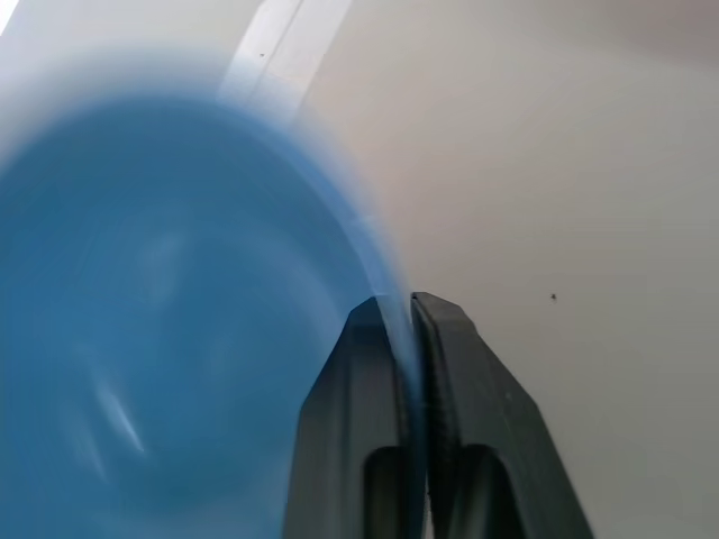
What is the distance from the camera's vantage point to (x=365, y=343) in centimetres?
7.0

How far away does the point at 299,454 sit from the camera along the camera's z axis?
2.33 inches

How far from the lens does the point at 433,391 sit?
68 mm

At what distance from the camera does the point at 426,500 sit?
0.068 m

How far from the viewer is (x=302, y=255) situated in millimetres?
111

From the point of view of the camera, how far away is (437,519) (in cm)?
6.6

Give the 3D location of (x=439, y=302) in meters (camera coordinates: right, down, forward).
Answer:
(0.015, 0.006, 0.082)

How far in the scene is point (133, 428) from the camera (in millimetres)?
129

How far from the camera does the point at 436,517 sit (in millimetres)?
66

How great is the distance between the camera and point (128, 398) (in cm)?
13.1
